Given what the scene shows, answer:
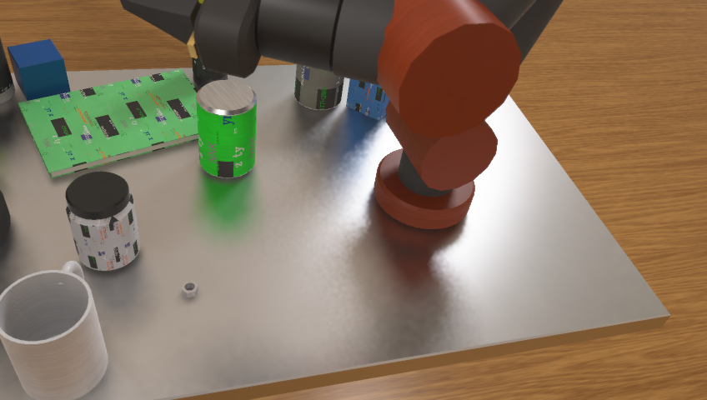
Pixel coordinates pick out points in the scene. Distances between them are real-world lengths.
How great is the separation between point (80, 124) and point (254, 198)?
26.8 cm

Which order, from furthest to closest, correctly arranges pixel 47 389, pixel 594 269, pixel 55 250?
pixel 594 269 → pixel 55 250 → pixel 47 389

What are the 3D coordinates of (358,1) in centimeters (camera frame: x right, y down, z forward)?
(0.3, -14.9, 46.8)

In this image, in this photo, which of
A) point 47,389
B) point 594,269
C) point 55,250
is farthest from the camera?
point 594,269

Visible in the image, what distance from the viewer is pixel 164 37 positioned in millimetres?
2679

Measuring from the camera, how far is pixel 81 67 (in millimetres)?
2444

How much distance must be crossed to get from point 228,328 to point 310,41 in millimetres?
330

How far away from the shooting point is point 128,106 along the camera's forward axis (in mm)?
891

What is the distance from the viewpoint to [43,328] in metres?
0.607

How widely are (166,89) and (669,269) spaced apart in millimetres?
1778

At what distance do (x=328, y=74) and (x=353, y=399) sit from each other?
37.55 inches

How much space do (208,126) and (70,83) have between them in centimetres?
30.3

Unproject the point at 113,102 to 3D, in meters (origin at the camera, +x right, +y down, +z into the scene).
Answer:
(-0.343, -0.139, 0.892)

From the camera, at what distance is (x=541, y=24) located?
2.166 ft

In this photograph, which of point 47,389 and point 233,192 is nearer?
point 47,389

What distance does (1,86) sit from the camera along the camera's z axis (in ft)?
2.829

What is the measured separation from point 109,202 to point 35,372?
17.8cm

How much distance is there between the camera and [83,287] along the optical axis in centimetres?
56.3

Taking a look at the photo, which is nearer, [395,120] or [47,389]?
[47,389]

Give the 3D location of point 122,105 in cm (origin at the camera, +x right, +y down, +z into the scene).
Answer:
(-32.9, -13.5, 89.1)

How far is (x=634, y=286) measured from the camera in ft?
2.557

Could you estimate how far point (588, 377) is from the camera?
5.618 feet
